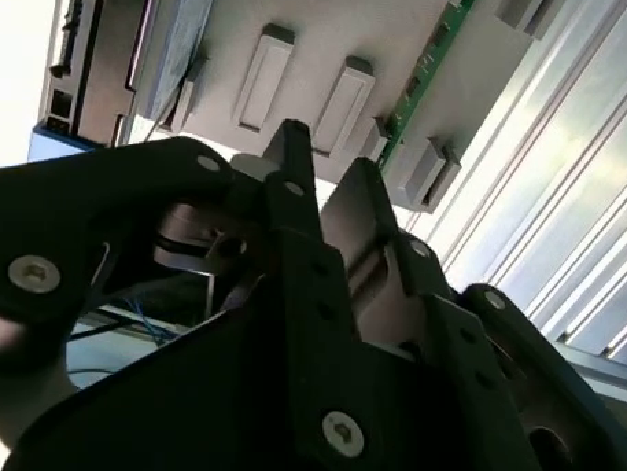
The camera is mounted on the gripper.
Need depth of point 368,456 from the camera.
about 0.066 meters
If I drew a straight line from point 203,209 to point 338,24, how long would it be?
about 0.204 meters
is point 81,3 closer than 0.2 meters to the camera
Yes or no?
yes
How far is point 338,24 from where the picture was taken?
about 0.277 meters
